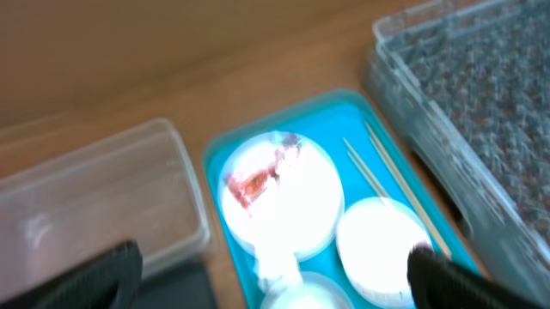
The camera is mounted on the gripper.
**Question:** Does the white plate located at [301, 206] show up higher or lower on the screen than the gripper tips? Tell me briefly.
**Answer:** In the shot, the white plate located at [301, 206] appears higher than the gripper tips.

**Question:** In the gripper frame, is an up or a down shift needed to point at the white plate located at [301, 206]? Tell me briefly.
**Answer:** Move down.

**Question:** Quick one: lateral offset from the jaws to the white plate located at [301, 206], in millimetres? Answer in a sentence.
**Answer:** The sideways correction needed to align the end effector with the white plate located at [301, 206] is 40 millimetres to the right.

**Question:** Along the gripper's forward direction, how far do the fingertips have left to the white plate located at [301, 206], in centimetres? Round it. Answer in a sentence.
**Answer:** Along the gripper's pointing direction, the white plate located at [301, 206] lies ahead of the fingertips by 29 centimetres.

